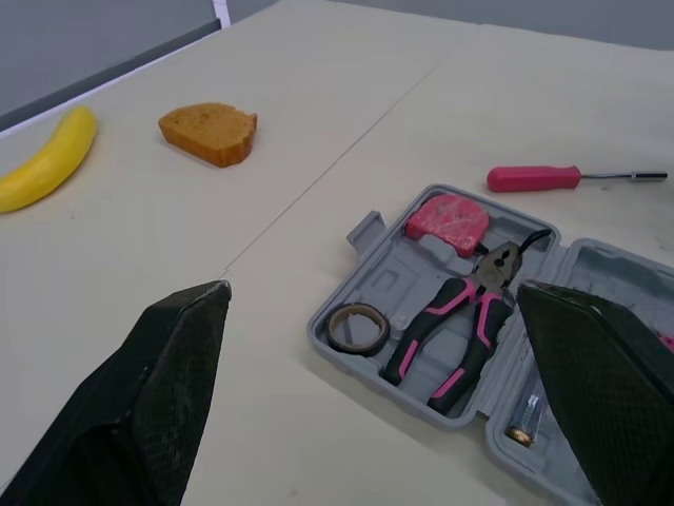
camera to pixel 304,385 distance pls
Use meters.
0.269 meters

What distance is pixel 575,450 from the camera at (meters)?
0.079 meters

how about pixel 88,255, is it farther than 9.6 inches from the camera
Yep

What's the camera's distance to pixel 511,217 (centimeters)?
34.7 centimeters

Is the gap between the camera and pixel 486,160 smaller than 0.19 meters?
Nope

